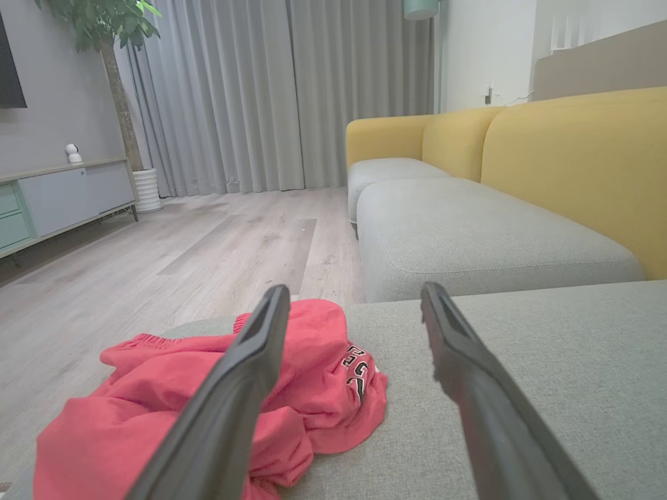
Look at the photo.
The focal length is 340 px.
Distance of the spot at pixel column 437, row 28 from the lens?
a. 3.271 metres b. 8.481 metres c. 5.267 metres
a
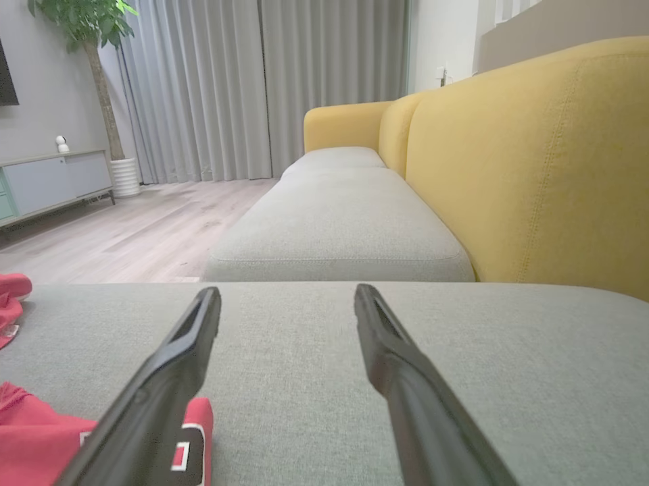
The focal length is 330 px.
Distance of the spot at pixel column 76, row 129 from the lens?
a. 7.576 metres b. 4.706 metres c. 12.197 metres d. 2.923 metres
d
